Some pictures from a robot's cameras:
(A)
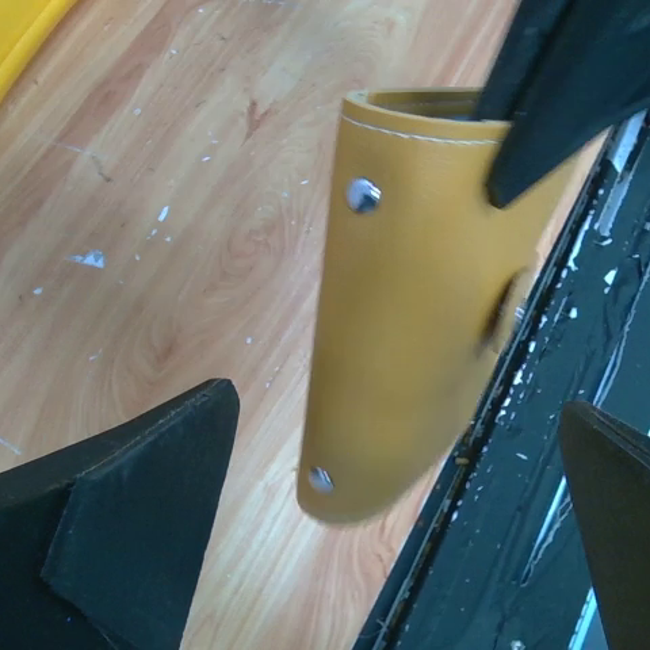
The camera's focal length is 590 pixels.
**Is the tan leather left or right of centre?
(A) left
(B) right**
(B) right

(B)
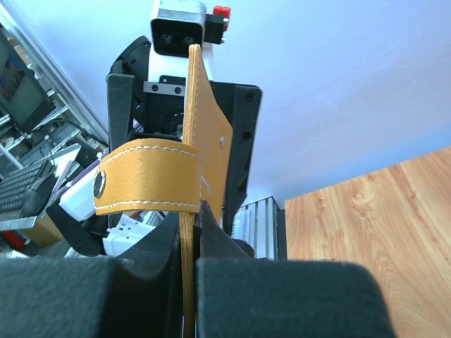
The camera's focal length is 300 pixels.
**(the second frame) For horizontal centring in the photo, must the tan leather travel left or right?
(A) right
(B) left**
(A) right

